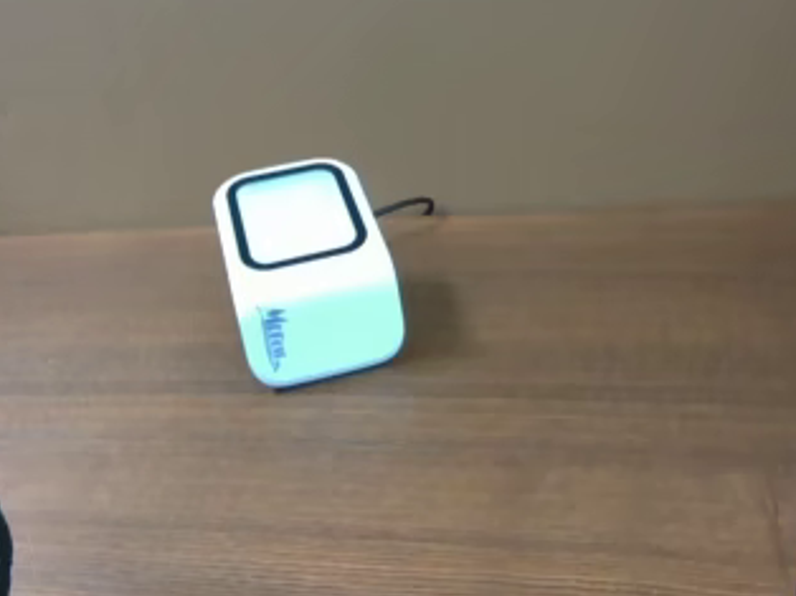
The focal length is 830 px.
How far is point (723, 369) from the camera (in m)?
0.423
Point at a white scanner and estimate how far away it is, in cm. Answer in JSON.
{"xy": [302, 244], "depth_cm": 46.0}
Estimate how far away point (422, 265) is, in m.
0.568
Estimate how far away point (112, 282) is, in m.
0.601
